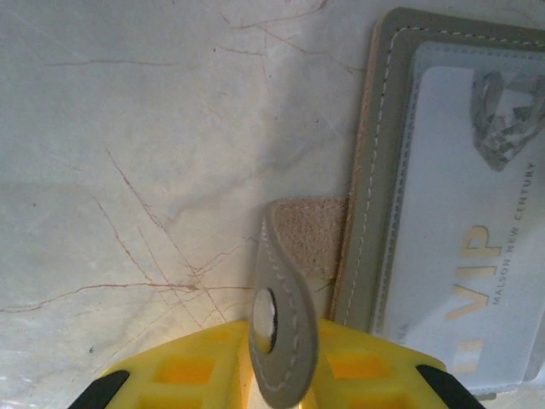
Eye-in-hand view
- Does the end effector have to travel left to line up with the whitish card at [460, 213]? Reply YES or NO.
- NO
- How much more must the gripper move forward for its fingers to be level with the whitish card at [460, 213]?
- Roughly 0.7 cm.
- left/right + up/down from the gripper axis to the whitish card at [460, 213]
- Right: 4.8 cm / up: 3.3 cm.
